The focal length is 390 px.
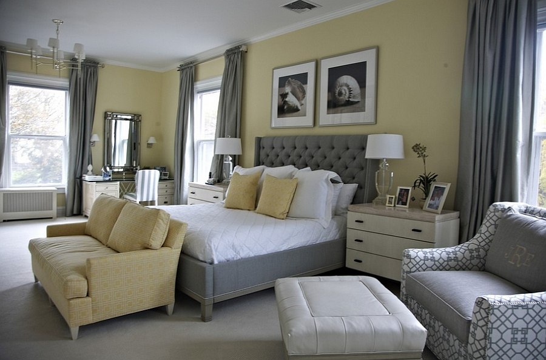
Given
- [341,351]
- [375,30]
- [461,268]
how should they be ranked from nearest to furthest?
[341,351], [461,268], [375,30]

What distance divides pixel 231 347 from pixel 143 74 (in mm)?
6290

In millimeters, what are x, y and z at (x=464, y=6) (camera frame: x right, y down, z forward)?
(1586, -1433, 3268)

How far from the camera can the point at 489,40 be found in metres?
3.01

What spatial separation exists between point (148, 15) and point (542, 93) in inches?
159

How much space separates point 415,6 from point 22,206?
612cm

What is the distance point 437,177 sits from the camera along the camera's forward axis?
3.46 m

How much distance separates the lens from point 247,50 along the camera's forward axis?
5.45 m

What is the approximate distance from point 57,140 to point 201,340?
5555 mm

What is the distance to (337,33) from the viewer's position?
4.31 meters

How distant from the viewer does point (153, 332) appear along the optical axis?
255 centimetres

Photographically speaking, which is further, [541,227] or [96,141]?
[96,141]

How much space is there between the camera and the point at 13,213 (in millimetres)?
6086

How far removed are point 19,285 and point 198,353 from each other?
2.01 m

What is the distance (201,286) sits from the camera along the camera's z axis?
2.71 metres

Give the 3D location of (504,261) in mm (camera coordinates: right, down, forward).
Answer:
(1325, 465, 2258)

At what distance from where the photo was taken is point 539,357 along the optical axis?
1.76m

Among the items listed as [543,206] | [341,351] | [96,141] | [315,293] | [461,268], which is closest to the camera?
[341,351]

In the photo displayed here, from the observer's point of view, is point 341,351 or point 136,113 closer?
point 341,351

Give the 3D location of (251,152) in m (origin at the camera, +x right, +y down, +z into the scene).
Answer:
(-0.30, -0.38, 5.43)

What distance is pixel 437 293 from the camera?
2.12m

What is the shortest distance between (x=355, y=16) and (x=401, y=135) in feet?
4.76

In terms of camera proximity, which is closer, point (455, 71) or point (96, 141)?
point (455, 71)
